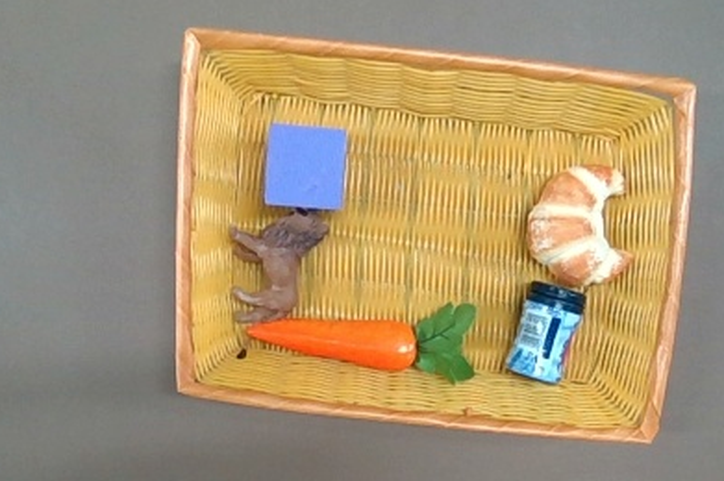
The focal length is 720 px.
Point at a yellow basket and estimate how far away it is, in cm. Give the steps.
Pixel: (456, 134)
Edges: (179, 213), (682, 262)
Size in pixels = √((682 − 179)² + (262 − 213)²) = 505 px
Actual size ≈ 39.0 cm
Depth = focal length × actual size ÷ size in pixels = 720 × 39.0 ÷ 505 = 55.6 cm
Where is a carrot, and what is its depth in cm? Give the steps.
Pixel: (382, 345)
Edges: (269, 343), (460, 343)
Size in pixels = 460 − 269 = 191 px
Actual size ≈ 16.0 cm
Depth = focal length × actual size ÷ size in pixels = 720 × 16.0 ÷ 191 = 60.3 cm
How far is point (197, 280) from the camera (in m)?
0.567
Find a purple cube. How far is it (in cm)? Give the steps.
Pixel: (308, 156)
Edges: (302, 208), (309, 127)
Size in pixels = √((309 − 302)² + (208 − 127)²) = 81 px
Actual size ≈ 6.1 cm
Depth = focal length × actual size ÷ size in pixels = 720 × 6.1 ÷ 81 = 54.2 cm
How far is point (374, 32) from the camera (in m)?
0.592
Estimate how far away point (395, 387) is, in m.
0.598
